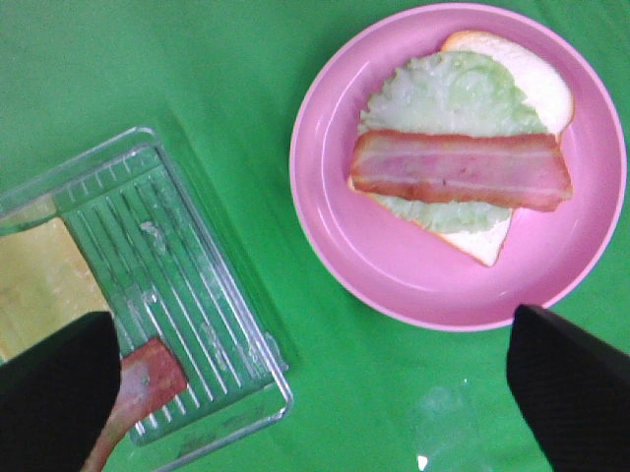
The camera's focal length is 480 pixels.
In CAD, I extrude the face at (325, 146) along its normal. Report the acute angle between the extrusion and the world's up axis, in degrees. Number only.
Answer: 27
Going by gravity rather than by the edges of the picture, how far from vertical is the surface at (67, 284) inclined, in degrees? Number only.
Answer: 56
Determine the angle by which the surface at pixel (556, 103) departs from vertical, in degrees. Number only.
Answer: 88
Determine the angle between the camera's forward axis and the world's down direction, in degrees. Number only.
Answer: 4
